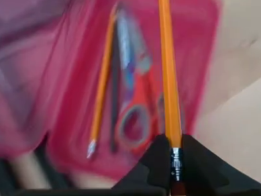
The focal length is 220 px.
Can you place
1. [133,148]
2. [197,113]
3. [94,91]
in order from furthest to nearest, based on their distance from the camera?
[94,91], [197,113], [133,148]

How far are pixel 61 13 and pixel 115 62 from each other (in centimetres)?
8.4

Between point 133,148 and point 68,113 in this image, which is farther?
point 68,113

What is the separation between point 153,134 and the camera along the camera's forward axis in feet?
0.708

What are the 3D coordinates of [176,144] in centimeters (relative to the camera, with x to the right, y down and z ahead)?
(2.1, 2.1, 9.5)

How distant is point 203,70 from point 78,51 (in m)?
0.142

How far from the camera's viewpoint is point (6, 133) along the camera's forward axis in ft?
0.815

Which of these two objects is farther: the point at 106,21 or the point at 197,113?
the point at 106,21

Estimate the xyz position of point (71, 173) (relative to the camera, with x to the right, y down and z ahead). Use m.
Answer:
(-0.064, 0.083, 0.244)

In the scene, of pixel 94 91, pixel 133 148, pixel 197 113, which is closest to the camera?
pixel 133 148

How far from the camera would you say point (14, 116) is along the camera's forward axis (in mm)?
250

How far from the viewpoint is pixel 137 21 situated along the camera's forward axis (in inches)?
10.73

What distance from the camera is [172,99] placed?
108mm

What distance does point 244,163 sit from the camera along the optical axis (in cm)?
21.7

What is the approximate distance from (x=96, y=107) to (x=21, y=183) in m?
0.121

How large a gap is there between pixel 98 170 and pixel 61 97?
0.087 meters

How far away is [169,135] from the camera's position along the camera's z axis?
0.323 feet

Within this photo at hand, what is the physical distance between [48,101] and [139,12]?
0.152 metres

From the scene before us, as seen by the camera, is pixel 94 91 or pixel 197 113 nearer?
pixel 197 113

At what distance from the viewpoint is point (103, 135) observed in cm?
24.4

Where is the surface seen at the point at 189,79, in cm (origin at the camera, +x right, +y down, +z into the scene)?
(6.9, -2.1, 24.8)

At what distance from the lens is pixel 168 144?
0.300 feet

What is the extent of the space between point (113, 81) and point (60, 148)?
9.2 cm
